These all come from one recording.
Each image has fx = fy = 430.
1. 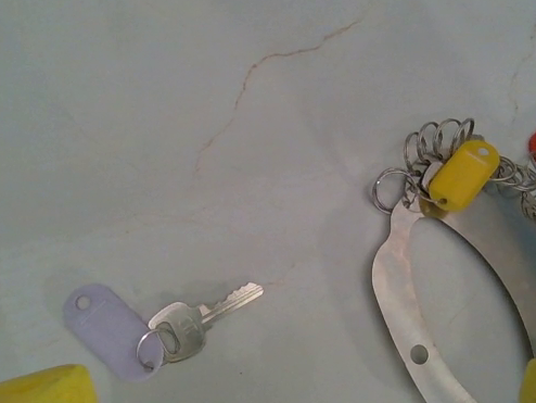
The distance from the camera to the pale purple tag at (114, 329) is 7.3 inches.
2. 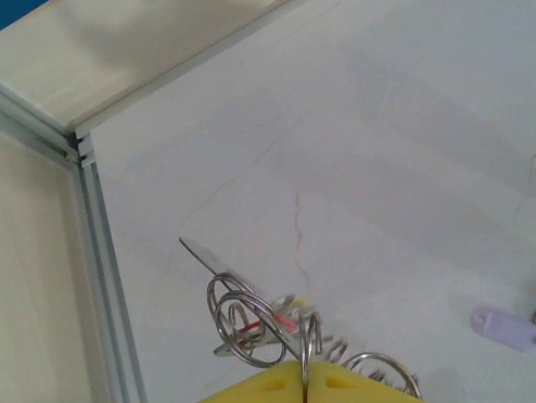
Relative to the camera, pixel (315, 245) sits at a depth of 15.3 inches.
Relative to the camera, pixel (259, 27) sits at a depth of 20.4 inches.
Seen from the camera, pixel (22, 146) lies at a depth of 21.3 inches.
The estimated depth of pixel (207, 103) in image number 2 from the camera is 19.8 inches.
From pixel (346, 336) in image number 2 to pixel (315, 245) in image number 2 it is 3.4 inches.
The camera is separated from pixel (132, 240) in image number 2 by 18.4 inches.
